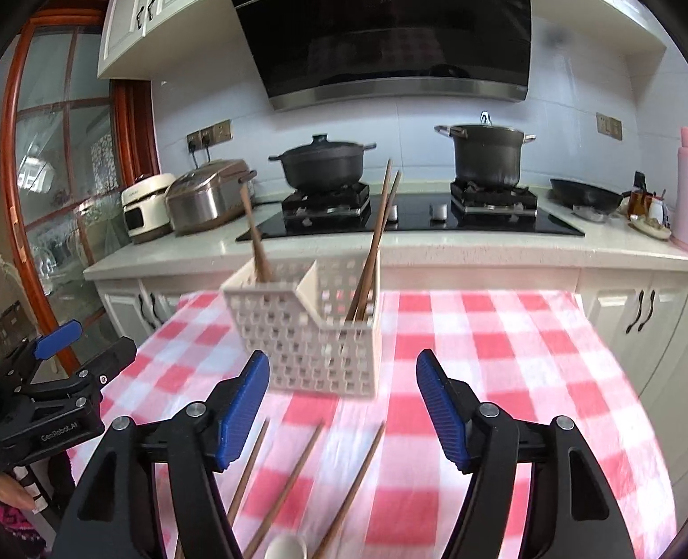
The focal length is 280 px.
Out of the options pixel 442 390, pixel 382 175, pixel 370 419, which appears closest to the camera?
pixel 442 390

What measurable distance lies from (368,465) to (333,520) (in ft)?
0.212

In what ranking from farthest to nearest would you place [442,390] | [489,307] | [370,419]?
[489,307], [370,419], [442,390]

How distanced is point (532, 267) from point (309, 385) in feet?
1.426

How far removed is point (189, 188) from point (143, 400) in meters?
0.649

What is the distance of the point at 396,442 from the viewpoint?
0.233 meters

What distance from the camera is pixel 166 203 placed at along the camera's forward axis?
747 millimetres

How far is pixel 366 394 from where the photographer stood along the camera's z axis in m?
0.282

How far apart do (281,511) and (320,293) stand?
236 mm

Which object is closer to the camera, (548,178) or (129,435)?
(129,435)

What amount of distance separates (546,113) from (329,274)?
1101 mm

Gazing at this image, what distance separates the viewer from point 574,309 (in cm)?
36.5

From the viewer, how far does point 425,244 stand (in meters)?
0.449

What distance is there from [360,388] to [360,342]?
0.216 ft

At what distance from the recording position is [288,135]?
37.94 inches

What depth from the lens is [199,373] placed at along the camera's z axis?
1.144 ft

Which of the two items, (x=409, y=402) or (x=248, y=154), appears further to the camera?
(x=248, y=154)

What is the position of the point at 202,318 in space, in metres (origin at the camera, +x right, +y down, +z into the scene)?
(-0.284, 0.077, 0.499)

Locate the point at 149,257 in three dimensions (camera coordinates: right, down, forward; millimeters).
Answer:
(-558, -68, 650)

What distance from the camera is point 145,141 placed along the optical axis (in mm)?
1000

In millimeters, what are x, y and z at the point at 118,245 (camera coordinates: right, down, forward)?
(-1229, -196, 1130)

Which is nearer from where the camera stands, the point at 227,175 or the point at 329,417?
the point at 329,417

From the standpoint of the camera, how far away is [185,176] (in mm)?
751
